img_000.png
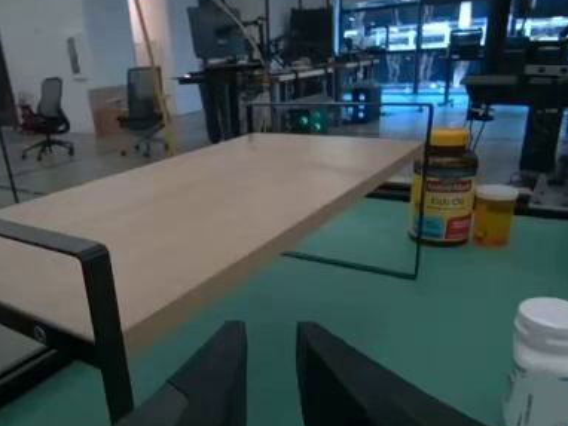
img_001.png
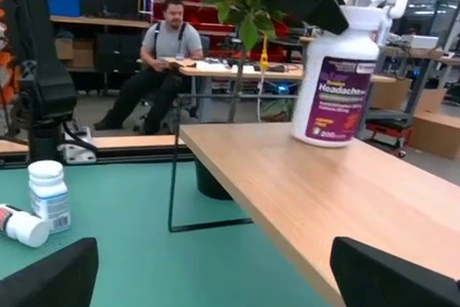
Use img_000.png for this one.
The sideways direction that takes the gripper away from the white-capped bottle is left.
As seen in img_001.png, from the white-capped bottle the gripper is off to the right.
